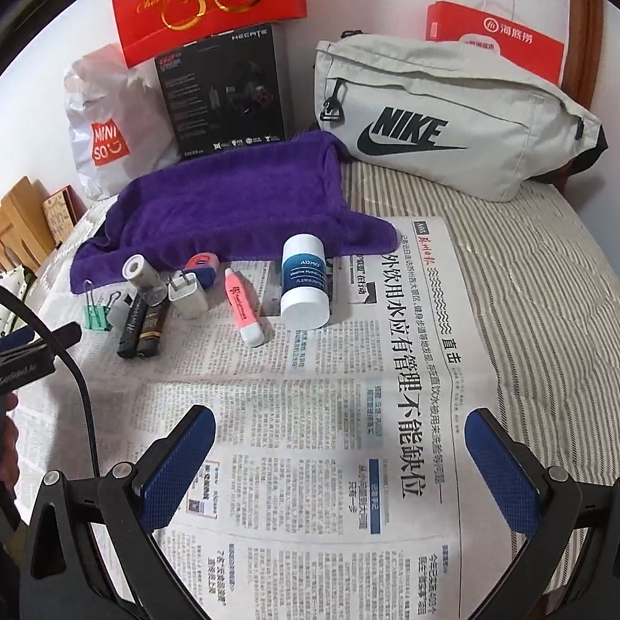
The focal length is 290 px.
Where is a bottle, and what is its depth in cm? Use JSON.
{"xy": [304, 267], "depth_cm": 21.5}
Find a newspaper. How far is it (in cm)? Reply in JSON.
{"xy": [338, 496], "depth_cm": 15.7}
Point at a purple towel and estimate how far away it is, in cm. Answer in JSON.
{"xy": [235, 205], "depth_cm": 32.2}
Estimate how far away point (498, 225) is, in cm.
29.5
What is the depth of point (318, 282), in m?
0.21
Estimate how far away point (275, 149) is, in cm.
35.7
